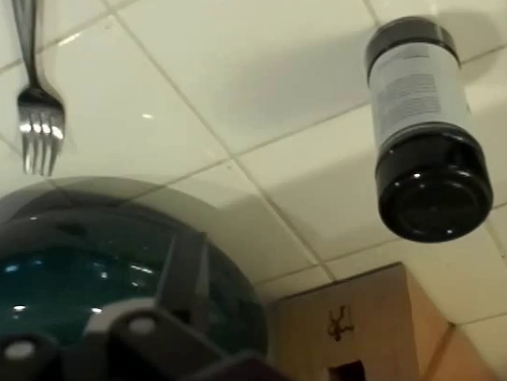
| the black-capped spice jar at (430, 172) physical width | 4 centimeters. |
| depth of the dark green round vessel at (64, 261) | 39 centimeters. |
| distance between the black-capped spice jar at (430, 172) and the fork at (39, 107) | 22 centimeters. |
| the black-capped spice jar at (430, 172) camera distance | 26 centimeters. |
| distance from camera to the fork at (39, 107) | 38 centimeters. |
